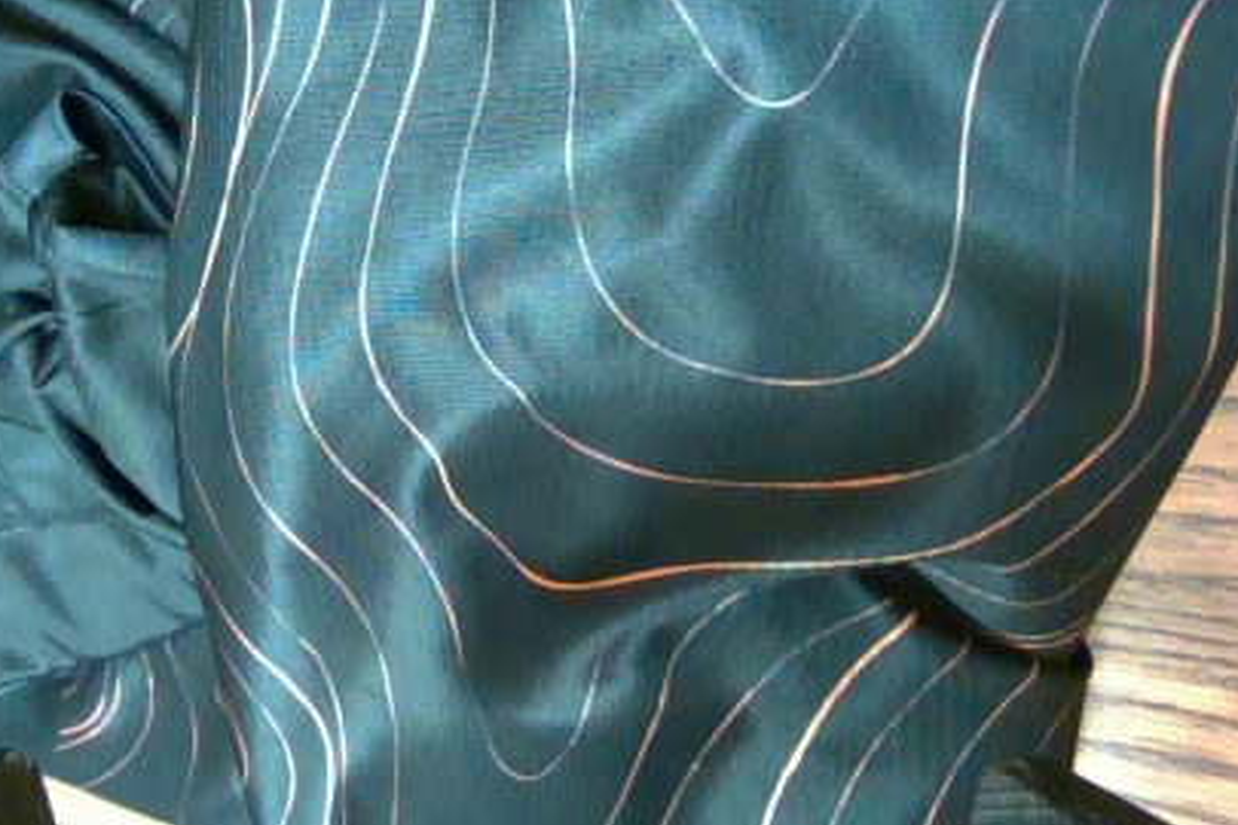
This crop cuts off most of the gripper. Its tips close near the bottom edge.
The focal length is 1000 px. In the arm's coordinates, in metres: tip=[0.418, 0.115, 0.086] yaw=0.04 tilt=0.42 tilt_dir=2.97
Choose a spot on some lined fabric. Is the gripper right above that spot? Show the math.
Lined fabric: at (701, 355)
Spot straight below the gripper: (682, 541)
Gap right in the picture ≈ 0.001 m
Gap up in the picture ≈ 0.030 m
Picture right, in the arm's axes = (cos(yaw), sin(yaw)) = (cos(0.04), sin(0.04)) = (0.999, 0.040)
Picture up, in the arm's axes = (-sin(yaw), cos(yaw)) = (-0.040, 0.999)
Move = gap right · picture right + gap up · picture up = 0.001 · (0.999, 0.040) + 0.030 · (-0.040, 0.999) = (0.000, 0.030) m
New position = tip + move = (0.418, 0.115) + (0.000, 0.030) = (0.418, 0.145) m
Length of the move = √(0.000² + 0.030²) = 0.030 m
Lined up (within 0.02 m)? 0.030 ≥ 0.02, so no
